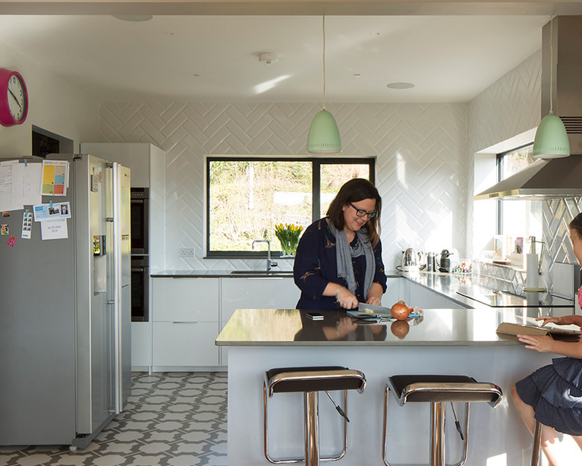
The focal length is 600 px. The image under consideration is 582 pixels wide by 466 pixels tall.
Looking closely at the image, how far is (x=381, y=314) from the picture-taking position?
8.79 ft

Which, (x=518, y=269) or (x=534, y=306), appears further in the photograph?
(x=518, y=269)

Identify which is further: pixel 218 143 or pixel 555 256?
pixel 218 143

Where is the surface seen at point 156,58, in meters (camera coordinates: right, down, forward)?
(-0.97, -1.26, 4.40)

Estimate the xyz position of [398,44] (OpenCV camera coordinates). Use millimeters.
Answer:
(714, -1248, 3969)

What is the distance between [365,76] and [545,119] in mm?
2093

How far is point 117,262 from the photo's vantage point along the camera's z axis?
3913 millimetres

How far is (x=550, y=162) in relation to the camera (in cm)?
343

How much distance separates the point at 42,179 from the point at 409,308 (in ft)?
7.31

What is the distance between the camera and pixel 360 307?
284 centimetres

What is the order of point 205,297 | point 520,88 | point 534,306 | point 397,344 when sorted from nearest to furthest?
point 397,344, point 534,306, point 520,88, point 205,297

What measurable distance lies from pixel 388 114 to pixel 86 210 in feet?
10.7

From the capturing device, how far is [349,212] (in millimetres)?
2931

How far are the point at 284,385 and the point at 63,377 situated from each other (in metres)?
2.01

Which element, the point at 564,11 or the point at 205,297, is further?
the point at 205,297

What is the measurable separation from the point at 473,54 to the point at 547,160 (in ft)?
3.57

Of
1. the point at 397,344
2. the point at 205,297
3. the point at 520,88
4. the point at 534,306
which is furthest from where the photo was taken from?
the point at 205,297

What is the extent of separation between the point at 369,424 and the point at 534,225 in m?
2.50

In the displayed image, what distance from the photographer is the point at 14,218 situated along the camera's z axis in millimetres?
3513

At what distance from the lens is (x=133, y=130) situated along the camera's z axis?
583 cm

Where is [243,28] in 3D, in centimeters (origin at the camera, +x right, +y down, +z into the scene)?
(-29, -126, 372)

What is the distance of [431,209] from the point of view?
5.79 m

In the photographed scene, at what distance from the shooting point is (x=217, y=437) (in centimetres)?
372
